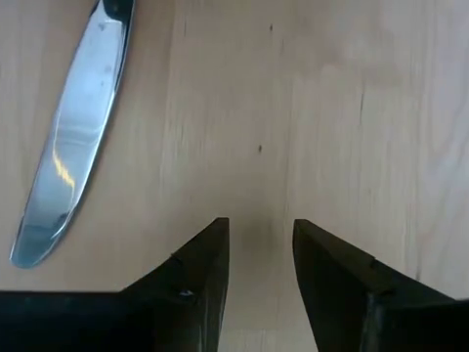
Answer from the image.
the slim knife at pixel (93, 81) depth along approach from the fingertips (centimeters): 2.2
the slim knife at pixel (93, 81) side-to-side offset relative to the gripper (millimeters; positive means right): -57
